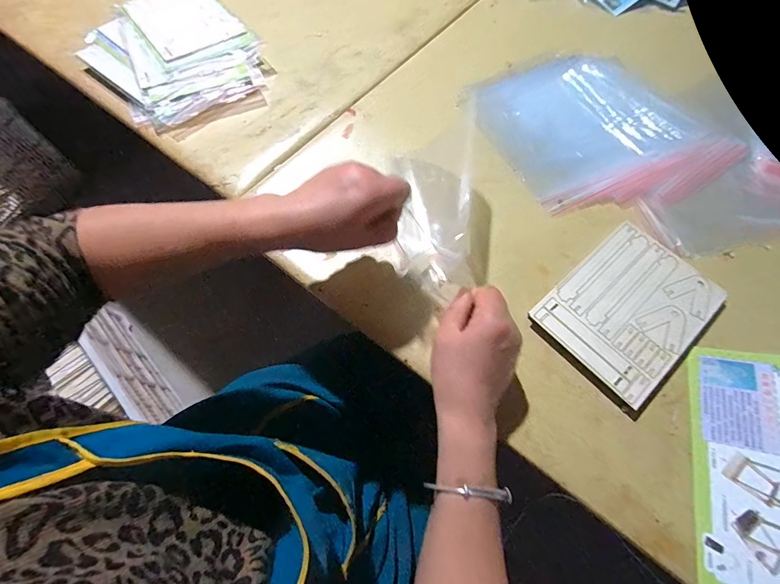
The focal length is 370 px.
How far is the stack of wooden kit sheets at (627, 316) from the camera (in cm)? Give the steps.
Edges: (684, 259), (585, 368)
Physical span ≈ 15.9 cm
Apparent span = sqrt((684 - 585)^2 + (368 - 259)^2) = 147 px
Depth = focal length * physical span / apparent span = 370 * 15.9 / 147 = 40.0 cm
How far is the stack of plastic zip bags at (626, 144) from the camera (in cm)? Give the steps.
Edges: (508, 165), (747, 147)
Physical span ≈ 33.1 cm
Apparent span = sqrt((747 - 508)^2 + (165 - 147)^2) = 240 px
Depth = focal length * physical span / apparent span = 370 * 33.1 / 240 = 51.0 cm
